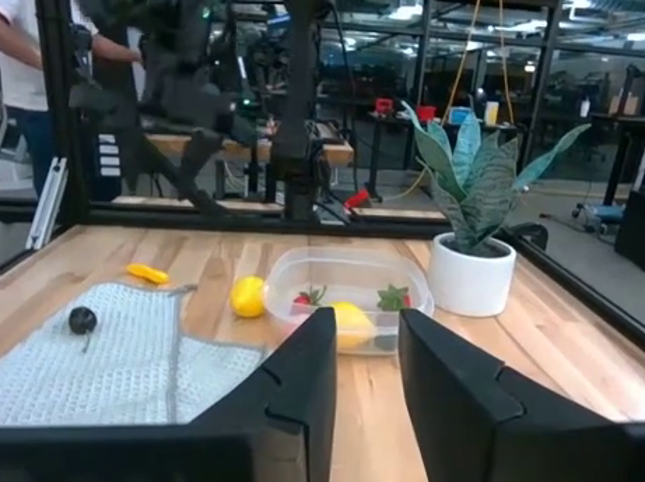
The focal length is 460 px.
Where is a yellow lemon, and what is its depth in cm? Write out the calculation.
Position in the image: (245, 295)
Edge pixels: (246, 277), (246, 317)
Size in the image = 317 - 277 = 40 px
Real size ~ 4.2 cm
Distance = focal length * real size / size in the image = 460 * 4.2 / 40 = 48.3 cm
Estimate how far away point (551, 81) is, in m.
4.199
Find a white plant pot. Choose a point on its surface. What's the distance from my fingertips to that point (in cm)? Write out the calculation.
Where the fingertips would meet: at (379, 327), depth ~ 10.9 cm
White plant pot: at (469, 280), depth ~ 51.3 cm
Ahead = object depth - fingertip depth = 51.3 - 10.9 = 40.4 cm
Right of the fingertips ~ 14.0 cm
Down from the fingertips ~ 1.5 cm
Straight-line distance = sqrt(ahead**2 + right**2 + down**2) = sqrt(40.4**2 + 14.0**2 + 1.5**2) = 42.8 cm
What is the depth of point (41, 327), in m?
0.423
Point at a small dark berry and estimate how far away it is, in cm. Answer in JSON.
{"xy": [83, 320], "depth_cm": 41.7}
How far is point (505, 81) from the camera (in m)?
4.170
